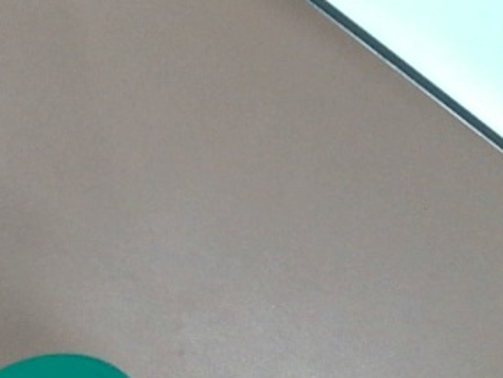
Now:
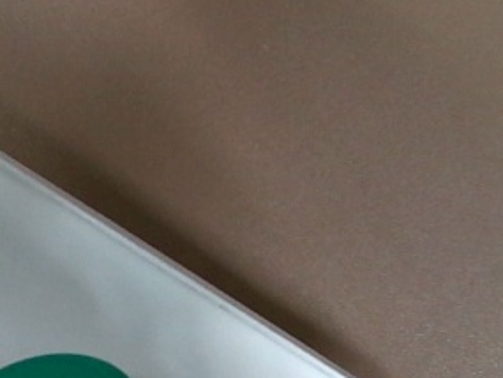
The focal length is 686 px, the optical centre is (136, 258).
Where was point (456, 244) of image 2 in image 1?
out of view
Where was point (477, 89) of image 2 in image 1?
out of view
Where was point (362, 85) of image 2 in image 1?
out of view
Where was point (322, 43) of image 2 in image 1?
out of view
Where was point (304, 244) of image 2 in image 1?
out of view
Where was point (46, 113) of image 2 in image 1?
out of view
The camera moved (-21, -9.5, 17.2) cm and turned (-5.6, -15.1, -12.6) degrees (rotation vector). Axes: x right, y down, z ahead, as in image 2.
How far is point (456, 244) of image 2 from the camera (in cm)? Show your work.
Match in image 1: out of view, so can't triangulate
Estimated depth ~ 23.2 cm
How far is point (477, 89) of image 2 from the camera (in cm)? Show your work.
Match in image 1: out of view, so can't triangulate
Estimated depth ~ 22.7 cm
